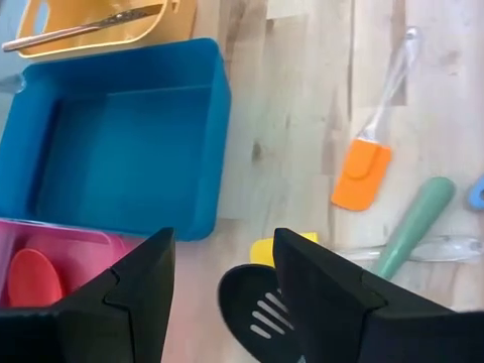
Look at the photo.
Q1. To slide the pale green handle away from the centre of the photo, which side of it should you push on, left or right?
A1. left

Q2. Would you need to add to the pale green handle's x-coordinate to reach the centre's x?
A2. no

